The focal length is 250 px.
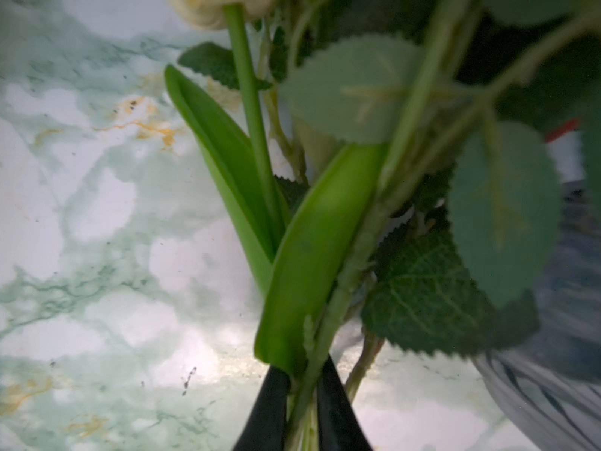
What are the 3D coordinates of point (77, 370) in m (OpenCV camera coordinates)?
(-0.118, 0.071, 0.132)

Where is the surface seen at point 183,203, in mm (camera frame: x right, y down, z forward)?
(-58, -10, 124)

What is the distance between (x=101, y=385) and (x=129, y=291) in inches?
2.00

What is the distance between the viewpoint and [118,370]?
0.431 feet

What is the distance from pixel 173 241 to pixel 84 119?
0.07m

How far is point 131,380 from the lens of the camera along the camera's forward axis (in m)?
0.13

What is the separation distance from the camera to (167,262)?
0.414ft

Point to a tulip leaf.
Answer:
(310, 254)

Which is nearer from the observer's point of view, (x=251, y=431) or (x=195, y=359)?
(x=251, y=431)

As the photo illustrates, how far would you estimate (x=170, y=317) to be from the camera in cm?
12.9

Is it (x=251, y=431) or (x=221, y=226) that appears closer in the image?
(x=251, y=431)

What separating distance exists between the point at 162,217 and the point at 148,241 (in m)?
0.01

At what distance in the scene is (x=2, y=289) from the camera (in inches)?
5.07

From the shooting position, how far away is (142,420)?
0.438 ft

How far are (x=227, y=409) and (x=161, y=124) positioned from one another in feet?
0.46

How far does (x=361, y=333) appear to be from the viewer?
126 mm

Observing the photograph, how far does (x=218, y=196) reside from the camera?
0.12 meters
